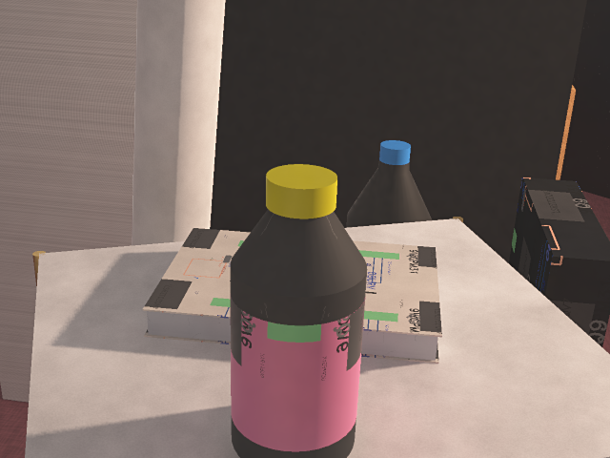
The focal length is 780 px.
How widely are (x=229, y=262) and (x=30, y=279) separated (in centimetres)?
157.1

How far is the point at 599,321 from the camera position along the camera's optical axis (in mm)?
656

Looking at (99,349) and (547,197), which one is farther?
(547,197)

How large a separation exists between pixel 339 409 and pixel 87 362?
16.1 cm

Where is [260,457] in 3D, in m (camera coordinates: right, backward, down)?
(-0.020, -0.355, 0.104)

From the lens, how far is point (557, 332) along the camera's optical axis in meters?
0.48

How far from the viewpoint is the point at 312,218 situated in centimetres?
31.9

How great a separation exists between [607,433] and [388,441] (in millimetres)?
113

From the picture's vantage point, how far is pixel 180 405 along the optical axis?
0.40m

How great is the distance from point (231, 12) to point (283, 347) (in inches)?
33.69

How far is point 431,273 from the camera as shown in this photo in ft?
1.66

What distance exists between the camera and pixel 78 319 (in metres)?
0.47

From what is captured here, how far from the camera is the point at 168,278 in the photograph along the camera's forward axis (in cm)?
48.7

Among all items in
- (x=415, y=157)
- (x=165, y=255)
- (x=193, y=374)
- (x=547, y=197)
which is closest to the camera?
(x=193, y=374)

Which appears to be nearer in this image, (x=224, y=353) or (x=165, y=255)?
(x=224, y=353)

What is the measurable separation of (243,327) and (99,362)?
136mm

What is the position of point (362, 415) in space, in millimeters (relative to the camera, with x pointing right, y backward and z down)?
(29, -397, 95)

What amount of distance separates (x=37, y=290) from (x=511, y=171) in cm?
78.7

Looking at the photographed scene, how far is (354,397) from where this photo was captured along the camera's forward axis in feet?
1.17

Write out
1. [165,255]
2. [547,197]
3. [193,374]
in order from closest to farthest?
[193,374], [165,255], [547,197]

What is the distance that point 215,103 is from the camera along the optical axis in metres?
0.69

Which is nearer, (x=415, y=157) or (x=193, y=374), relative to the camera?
(x=193, y=374)

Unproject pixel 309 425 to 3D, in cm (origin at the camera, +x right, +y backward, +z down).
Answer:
(0.2, -34.3, 8.6)
